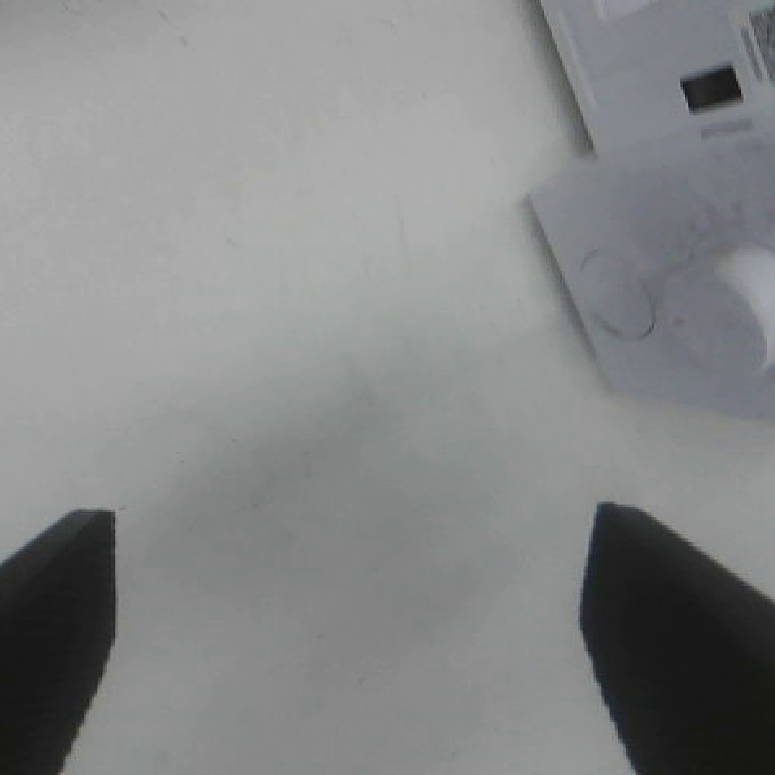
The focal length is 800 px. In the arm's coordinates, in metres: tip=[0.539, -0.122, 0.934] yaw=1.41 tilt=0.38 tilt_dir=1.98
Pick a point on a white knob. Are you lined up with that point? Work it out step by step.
White knob: pixel (764, 309)
Going straight down, the gripper lands at: (181, 362)
Error right in the picture ≈ 0.135 m
Error up in the picture ≈ 0.029 m
Picture right, in the arm's axes = (cos(yaw), sin(yaw)) = (cos(1.41), sin(1.41)) = (0.160, 0.987)
Picture up, in the arm's axes = (-sin(yaw), cos(yaw)) = (-0.987, 0.160)
Move = error right × picture right + error up × picture up = 0.135 × (0.160, 0.987) + 0.029 × (-0.987, 0.160) = (-0.007, 0.138) m
Goal = tip + move = (0.539, -0.122) + (-0.007, 0.138) = (0.532, 0.016) m
Distance to move = √((-0.007)² + 0.138²) = 0.138 m
Lined up (within 0.02 m)? 0.138 ≥ 0.02, so no
